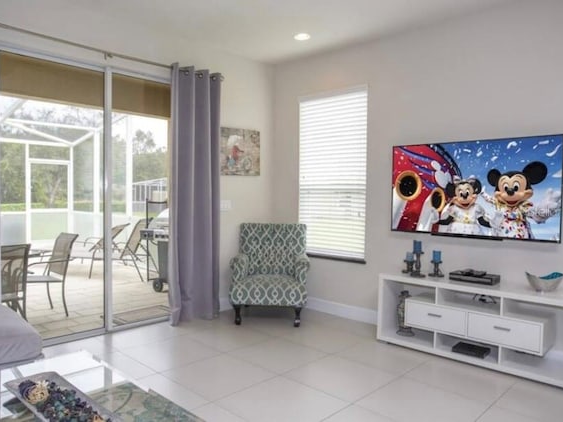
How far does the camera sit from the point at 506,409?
2.75 m

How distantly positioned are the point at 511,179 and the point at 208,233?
272cm

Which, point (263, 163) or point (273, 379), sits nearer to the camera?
point (273, 379)

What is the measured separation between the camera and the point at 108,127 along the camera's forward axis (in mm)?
3967

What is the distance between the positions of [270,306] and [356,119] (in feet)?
7.03

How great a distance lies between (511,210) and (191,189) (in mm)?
2765

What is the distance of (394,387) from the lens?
9.95 feet

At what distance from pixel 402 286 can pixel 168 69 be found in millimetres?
3017

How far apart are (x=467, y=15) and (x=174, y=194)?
9.86 feet

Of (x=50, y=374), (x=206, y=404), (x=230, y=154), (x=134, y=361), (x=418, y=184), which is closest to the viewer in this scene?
(x=50, y=374)

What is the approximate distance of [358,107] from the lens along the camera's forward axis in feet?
15.1

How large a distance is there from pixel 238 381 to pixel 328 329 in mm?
1435

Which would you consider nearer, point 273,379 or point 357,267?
point 273,379

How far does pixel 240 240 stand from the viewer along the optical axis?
4907 millimetres

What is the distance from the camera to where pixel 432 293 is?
158 inches

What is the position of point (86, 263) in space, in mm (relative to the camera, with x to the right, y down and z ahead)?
(-1737, 468, 3965)

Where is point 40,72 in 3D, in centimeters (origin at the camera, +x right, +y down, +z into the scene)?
(-194, -112, 358)

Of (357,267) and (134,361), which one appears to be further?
(357,267)

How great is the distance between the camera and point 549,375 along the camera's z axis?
3.10m

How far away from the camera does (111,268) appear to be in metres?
4.06

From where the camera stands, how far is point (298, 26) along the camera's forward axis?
4.04 m

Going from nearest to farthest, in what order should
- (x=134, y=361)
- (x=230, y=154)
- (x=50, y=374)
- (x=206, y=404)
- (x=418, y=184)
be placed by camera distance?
(x=50, y=374), (x=206, y=404), (x=134, y=361), (x=418, y=184), (x=230, y=154)

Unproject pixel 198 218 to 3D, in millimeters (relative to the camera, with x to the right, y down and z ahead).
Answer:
(-837, 76, 4520)
